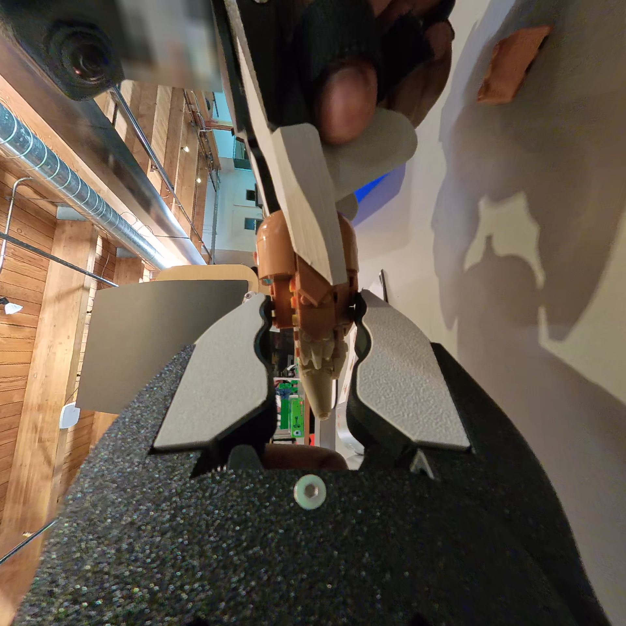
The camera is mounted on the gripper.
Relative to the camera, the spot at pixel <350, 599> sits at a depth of 3.8 centimeters.
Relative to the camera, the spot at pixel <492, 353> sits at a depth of 13.8 centimeters.
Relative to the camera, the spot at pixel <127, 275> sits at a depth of 427.5 centimeters.
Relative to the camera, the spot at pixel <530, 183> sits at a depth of 12.1 centimeters.
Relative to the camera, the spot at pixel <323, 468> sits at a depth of 10.9 centimeters.
